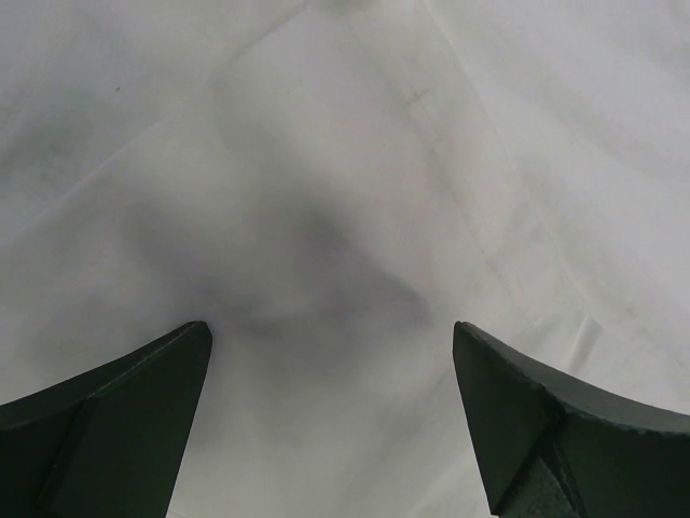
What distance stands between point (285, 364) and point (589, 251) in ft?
0.453

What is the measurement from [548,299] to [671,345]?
0.081m

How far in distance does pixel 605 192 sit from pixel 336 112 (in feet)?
0.392

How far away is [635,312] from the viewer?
0.645ft

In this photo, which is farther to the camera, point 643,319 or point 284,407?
point 643,319

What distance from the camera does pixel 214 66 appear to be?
0.132 m

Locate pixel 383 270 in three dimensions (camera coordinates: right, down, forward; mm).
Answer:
(12, 3, 162)

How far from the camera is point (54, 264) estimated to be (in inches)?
5.30

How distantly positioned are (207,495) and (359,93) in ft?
0.542

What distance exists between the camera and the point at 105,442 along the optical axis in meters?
0.085

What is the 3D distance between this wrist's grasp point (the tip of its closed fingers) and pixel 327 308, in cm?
1.4

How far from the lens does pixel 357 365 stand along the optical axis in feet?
0.554

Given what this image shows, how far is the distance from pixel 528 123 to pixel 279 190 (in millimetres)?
99

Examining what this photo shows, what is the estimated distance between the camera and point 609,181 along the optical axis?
176mm

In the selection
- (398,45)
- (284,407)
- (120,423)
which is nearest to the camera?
(120,423)

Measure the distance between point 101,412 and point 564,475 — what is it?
0.290 ft

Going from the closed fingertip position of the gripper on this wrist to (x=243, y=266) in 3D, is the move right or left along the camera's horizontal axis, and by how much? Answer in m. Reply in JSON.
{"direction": "left", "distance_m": 0.030}

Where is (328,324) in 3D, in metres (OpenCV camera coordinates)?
(-0.009, 0.024, 0.162)

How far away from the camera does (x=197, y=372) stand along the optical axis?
0.453ft

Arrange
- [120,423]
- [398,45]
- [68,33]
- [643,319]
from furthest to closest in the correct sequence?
[643,319], [398,45], [68,33], [120,423]

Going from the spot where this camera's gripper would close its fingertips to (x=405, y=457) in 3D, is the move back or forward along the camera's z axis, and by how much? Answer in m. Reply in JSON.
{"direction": "forward", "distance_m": 0.037}

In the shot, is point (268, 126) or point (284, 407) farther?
point (284, 407)

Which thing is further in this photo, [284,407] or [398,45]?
[284,407]

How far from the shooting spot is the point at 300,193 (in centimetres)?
14.8

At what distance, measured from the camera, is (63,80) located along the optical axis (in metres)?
0.124

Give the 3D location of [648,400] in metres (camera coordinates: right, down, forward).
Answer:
(0.150, 0.070, 0.210)

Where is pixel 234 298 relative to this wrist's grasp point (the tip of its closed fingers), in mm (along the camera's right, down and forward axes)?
(-34, -11, 3)
